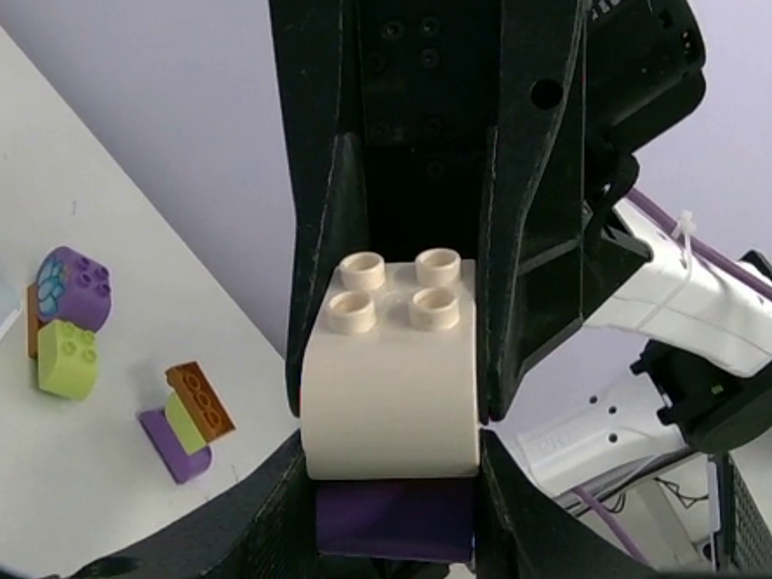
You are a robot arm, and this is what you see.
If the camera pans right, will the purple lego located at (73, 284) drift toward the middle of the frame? No
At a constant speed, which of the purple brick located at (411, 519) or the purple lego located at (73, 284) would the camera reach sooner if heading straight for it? The purple brick
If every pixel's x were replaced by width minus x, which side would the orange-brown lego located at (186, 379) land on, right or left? Right
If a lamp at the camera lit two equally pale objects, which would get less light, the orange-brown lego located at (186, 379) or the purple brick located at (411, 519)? The orange-brown lego
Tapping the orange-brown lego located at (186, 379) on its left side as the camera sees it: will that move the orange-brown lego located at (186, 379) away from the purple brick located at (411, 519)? No
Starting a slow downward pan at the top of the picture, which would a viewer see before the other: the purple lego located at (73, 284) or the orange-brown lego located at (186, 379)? The purple lego
